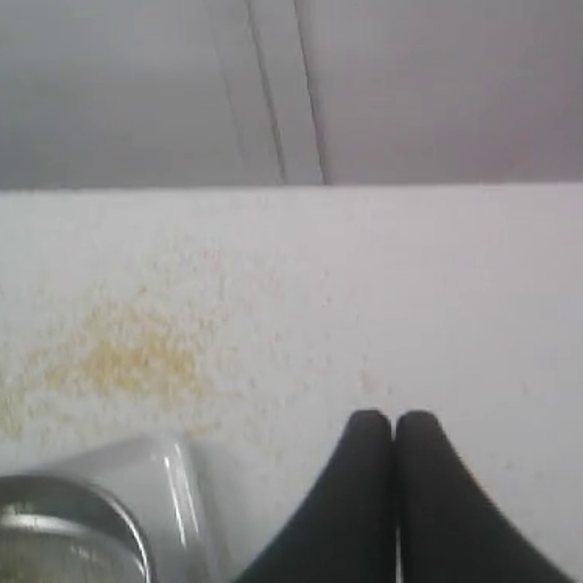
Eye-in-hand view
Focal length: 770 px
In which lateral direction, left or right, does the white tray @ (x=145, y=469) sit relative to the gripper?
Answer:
Hmm, left.
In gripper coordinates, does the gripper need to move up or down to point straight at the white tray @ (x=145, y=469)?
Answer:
It's down.
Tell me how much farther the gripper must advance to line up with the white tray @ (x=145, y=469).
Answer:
Roughly 0.291 meters ahead of the tips.
